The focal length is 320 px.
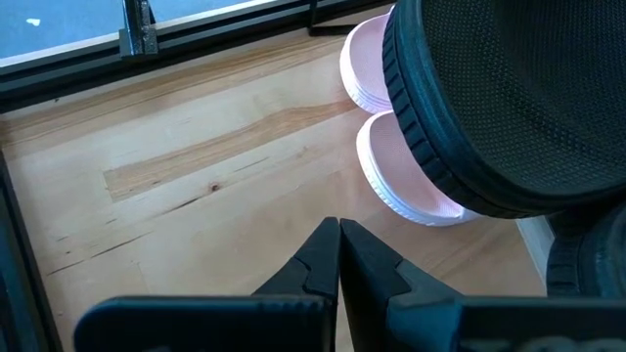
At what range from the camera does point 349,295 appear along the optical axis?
3.35 inches

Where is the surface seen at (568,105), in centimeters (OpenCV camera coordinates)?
(7.9, -2.3, 9.7)

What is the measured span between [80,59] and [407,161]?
0.260 metres

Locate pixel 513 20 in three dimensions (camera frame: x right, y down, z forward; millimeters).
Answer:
(66, -53, 105)

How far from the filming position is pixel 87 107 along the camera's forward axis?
0.232 meters

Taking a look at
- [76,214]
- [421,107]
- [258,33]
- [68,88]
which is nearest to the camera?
[421,107]

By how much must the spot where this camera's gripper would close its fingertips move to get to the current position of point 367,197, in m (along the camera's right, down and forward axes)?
(0.030, -0.005, 0.138)

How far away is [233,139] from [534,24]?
19.6cm

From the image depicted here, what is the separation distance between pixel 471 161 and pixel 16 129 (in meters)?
0.284

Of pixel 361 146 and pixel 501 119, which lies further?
pixel 361 146

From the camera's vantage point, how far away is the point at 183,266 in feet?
0.676

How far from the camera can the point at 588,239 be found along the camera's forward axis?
0.086 meters

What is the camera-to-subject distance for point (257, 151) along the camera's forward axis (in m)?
0.244

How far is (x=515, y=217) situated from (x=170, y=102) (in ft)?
0.788

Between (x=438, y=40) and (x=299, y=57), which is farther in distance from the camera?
(x=299, y=57)

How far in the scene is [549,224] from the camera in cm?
10.4

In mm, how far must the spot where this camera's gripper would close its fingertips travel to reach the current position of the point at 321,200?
130

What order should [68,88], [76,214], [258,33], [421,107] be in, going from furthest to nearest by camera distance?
[258,33] > [68,88] > [76,214] > [421,107]

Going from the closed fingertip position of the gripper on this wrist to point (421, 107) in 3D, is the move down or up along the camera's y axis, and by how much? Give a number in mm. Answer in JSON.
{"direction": "up", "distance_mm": 38}

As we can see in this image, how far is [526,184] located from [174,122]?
231 mm

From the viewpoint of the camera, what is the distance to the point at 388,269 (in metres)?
0.068

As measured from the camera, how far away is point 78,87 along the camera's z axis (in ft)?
0.767

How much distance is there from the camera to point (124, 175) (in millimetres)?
219

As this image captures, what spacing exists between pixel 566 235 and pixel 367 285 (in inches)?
2.73

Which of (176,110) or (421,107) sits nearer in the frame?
(421,107)

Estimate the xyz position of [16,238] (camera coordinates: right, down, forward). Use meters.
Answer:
(-0.178, 0.035, 0.186)

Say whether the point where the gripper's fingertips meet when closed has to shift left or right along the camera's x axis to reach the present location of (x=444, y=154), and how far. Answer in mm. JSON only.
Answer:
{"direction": "right", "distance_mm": 23}
